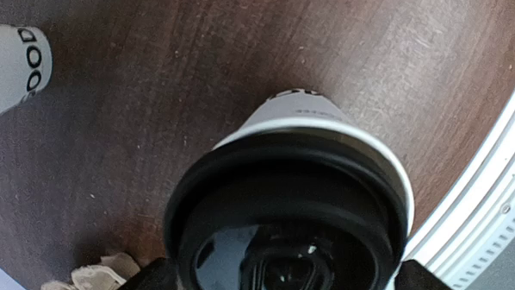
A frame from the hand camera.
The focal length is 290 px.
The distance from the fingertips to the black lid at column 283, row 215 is 4 cm.
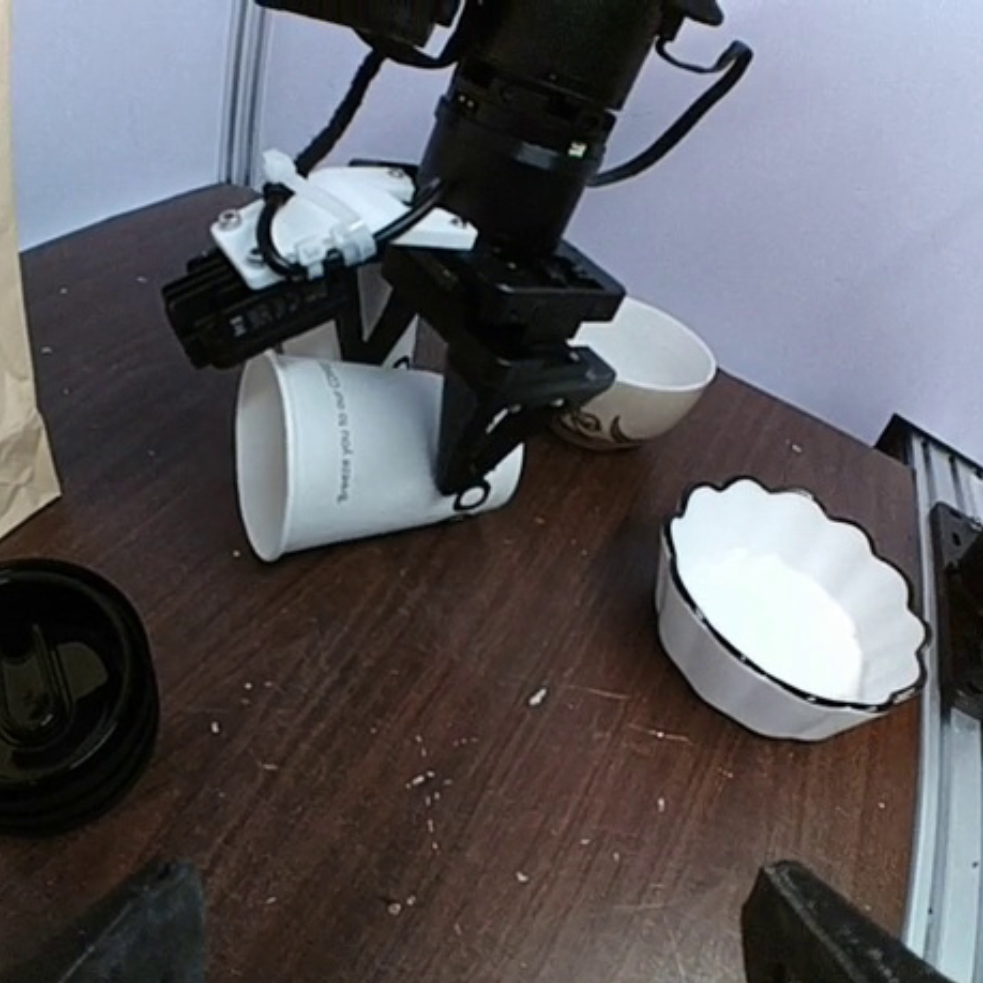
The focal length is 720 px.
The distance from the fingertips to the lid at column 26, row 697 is 18 cm.
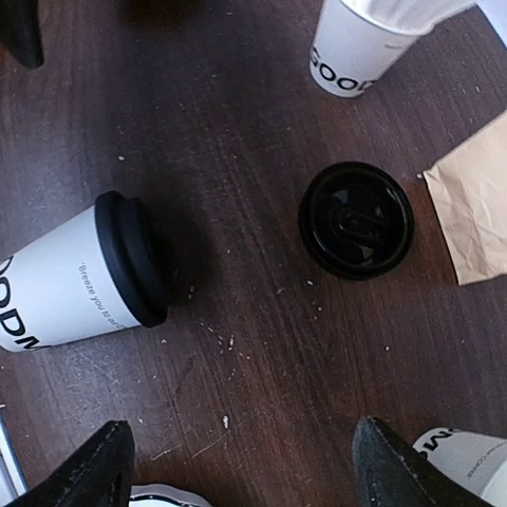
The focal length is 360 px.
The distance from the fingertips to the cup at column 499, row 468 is 19 cm.
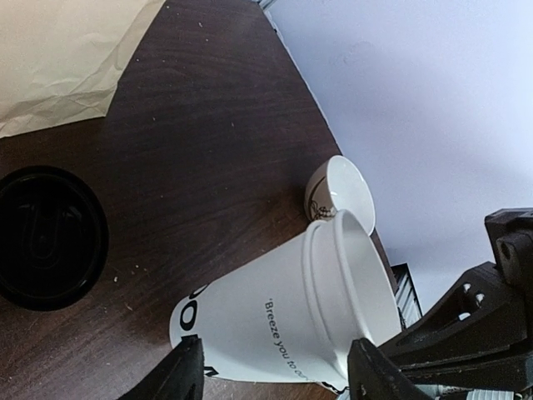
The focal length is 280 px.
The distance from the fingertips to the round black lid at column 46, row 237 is 16 cm.
